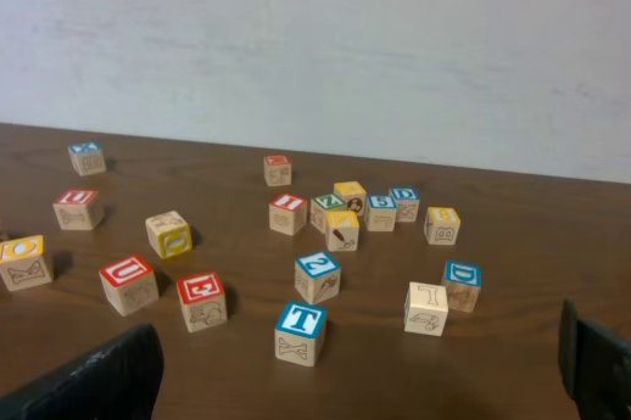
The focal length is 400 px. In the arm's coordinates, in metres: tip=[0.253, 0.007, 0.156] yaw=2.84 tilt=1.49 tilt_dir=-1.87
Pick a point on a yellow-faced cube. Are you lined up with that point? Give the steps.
Yellow-faced cube: pixel (22, 262)
Spot straight below the gripper: below the image
Gap right in the image ≈ -0.258 m
Gap up in the image ≈ 0.183 m
Image right, in the arm's axes = (cos(yaw), sin(yaw)) = (cos(2.84), sin(2.84)) = (-0.955, 0.297)
Image up, in the arm's axes = (-sin(yaw), cos(yaw)) = (-0.297, -0.955)
Move = gap right × image right + gap up × image up = -0.258 × (-0.955, 0.297) + 0.183 × (-0.297, -0.955) = (0.192, -0.251) m
Target = tip + move = (0.253, 0.007) + (0.192, -0.251) = (0.445, -0.244) m
Distance to move = √(0.192² + (-0.251)²) = 0.316 m
Lined up (within 0.02 m)? 0.316 ≥ 0.02, so no
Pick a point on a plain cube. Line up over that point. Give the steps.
Plain cube: pixel (428, 301)
Spot straight below the gripper: below the image
Gap right in the image ≈ 0.064 m
Gap up in the image ≈ 0.176 m
Image right, in the arm's axes = (cos(yaw), sin(yaw)) = (cos(2.84), sin(2.84)) = (-0.955, 0.297)
Image up, in the arm's axes = (-sin(yaw), cos(yaw)) = (-0.297, -0.955)
Move = gap right × image right + gap up × image up = 0.064 × (-0.955, 0.297) + 0.176 × (-0.297, -0.955) = (-0.113, -0.149) m
Target = tip + move = (0.253, 0.007) + (-0.113, -0.149) = (0.140, -0.142) m
Distance to move = √((-0.113)² + (-0.149)²) = 0.187 m
Lined up before moving (within 0.02 m)? 0.187 ≥ 0.02, so no
